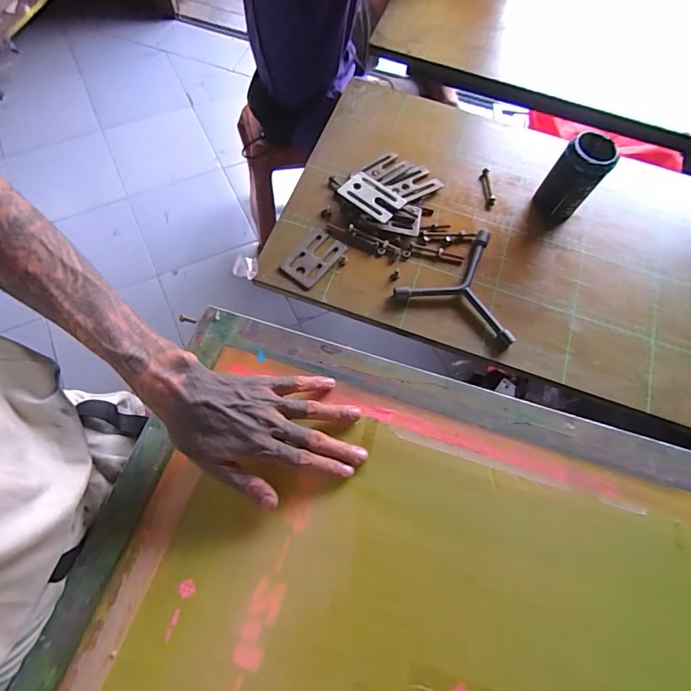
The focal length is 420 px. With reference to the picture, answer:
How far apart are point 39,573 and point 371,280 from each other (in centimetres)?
42.4

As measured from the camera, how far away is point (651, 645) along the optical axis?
1.154ft

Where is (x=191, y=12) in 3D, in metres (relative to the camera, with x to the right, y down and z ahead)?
(-0.710, -1.531, 1.932)

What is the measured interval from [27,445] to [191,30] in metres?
2.211

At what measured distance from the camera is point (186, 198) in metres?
1.672

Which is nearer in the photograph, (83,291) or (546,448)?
(83,291)

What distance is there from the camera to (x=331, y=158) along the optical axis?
59.8cm

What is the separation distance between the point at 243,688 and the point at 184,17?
2.449 meters

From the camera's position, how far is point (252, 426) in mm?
373

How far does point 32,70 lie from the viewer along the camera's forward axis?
5.541ft

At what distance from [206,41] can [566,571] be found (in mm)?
2328

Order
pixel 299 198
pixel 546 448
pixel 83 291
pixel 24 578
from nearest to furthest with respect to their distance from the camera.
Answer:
pixel 24 578, pixel 83 291, pixel 546 448, pixel 299 198

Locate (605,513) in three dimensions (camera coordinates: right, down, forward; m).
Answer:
(0.241, 0.156, 0.390)

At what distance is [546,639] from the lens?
352 millimetres

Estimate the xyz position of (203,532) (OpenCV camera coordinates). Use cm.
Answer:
(-13.2, 17.3, 38.8)

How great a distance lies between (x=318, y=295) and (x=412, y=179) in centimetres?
22.1

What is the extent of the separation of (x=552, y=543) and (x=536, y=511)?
29 mm

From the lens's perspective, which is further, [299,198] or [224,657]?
[299,198]

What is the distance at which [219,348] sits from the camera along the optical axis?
0.466m

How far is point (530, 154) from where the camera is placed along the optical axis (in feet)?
2.024

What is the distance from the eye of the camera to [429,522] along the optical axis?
0.394 meters

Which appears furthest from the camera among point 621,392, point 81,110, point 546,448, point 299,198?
point 81,110

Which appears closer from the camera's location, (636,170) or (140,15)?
(636,170)
